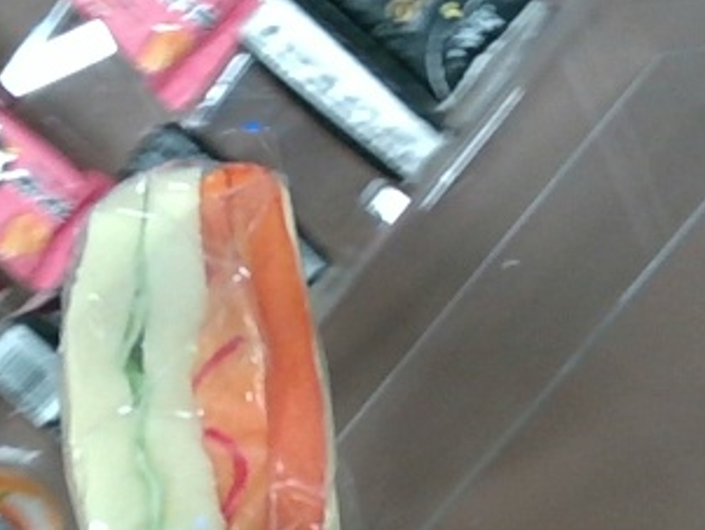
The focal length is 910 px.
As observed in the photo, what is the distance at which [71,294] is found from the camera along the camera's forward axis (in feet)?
0.568

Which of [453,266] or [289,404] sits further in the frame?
[453,266]

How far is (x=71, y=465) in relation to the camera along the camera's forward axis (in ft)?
0.495

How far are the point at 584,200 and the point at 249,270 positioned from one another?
315 mm

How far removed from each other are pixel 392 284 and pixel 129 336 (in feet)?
0.977

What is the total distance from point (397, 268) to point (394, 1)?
16.9 centimetres

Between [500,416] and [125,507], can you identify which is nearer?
[125,507]

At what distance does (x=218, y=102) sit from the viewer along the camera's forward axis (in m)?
0.358

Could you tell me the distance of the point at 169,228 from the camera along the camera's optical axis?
179 millimetres

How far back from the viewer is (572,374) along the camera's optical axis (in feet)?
1.538

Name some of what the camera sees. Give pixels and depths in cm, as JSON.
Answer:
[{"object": "sandwich", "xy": [202, 406], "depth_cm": 15.3}]

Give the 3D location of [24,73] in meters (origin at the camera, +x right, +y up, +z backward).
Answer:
(-0.158, 0.092, -0.424)

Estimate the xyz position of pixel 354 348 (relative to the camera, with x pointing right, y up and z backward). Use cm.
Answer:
(0.0, -4.2, -45.8)

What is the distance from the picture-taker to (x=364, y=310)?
0.455 meters

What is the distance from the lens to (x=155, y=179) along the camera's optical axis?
0.623 feet

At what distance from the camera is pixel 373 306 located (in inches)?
17.94

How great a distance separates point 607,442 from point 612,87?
0.585ft

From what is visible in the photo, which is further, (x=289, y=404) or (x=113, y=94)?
(x=113, y=94)
